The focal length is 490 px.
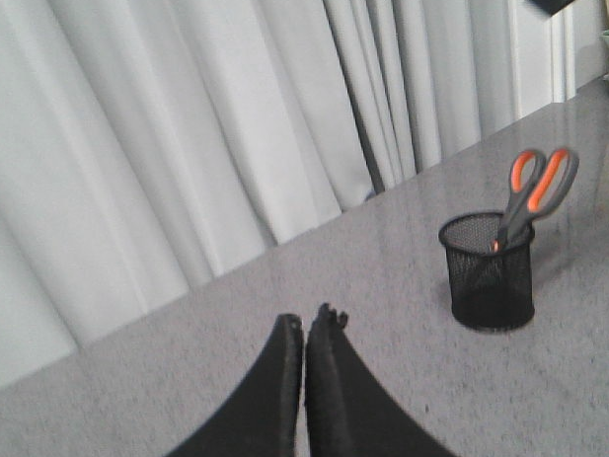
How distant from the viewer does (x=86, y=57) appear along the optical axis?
582 millimetres

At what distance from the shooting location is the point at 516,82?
100.9cm

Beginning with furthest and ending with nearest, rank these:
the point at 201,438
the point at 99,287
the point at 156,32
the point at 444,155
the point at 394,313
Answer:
the point at 444,155
the point at 99,287
the point at 156,32
the point at 394,313
the point at 201,438

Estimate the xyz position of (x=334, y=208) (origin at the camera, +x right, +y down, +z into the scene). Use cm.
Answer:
(4.9, -3.3, 80.7)

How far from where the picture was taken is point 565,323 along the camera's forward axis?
48.3 centimetres

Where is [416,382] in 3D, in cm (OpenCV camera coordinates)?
(10.3, 14.2, 45.9)

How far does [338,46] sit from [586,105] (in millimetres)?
589

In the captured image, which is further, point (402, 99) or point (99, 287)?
point (402, 99)

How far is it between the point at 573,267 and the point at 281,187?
402mm

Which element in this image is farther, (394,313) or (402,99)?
(402,99)

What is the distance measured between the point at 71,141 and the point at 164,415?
316mm

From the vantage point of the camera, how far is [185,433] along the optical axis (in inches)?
18.40

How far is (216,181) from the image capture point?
676mm

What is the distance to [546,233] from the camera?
2.067 ft

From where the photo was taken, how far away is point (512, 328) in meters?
0.490

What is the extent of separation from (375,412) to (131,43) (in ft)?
1.980

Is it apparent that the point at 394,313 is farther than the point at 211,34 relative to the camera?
No

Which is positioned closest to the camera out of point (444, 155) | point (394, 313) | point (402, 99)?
point (394, 313)

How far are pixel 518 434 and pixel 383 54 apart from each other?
0.612 meters

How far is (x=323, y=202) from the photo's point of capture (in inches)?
30.99

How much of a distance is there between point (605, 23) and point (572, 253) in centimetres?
82.2

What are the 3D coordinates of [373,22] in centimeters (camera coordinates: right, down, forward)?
(11.2, -33.4, 77.9)

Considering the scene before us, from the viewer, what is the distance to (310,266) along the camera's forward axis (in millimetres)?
688
